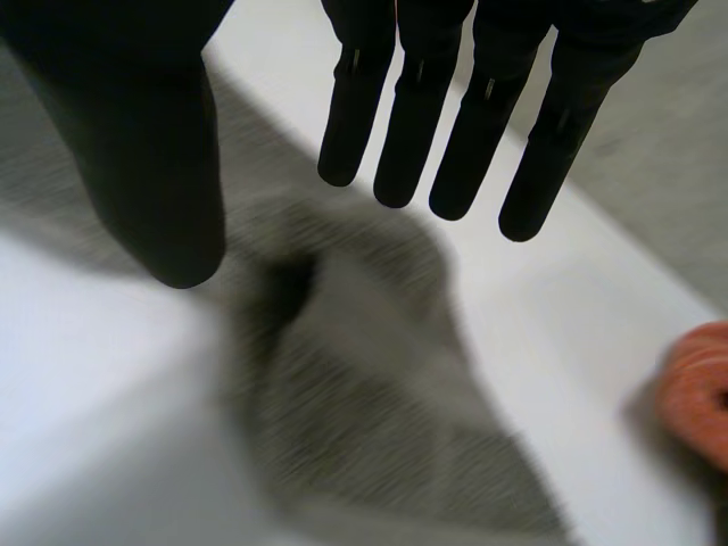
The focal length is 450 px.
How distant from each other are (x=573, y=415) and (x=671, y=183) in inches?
17.33

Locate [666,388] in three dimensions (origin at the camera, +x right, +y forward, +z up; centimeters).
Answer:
(20.6, 29.8, -8.0)

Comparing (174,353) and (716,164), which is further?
(716,164)

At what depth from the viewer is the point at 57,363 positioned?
0.218 metres

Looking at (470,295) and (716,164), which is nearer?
(470,295)

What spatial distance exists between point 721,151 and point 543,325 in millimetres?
396

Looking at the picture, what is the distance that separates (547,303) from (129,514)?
34.4cm

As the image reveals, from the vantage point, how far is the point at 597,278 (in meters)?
0.482

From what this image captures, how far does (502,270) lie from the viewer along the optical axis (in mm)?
401

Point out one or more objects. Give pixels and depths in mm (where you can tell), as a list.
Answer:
- towel (364, 377)
- orange cloth (700, 394): 273 mm

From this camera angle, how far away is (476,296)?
0.357m

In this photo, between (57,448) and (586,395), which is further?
(586,395)

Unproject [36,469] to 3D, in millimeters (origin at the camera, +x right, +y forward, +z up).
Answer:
(-139, 192, -86)

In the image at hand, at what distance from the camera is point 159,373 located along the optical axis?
0.232 metres

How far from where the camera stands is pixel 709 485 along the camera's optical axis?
32.8 cm

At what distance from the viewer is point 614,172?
62.6cm

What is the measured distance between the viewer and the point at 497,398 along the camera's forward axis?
11.43 inches

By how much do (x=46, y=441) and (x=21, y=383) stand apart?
3.1 cm
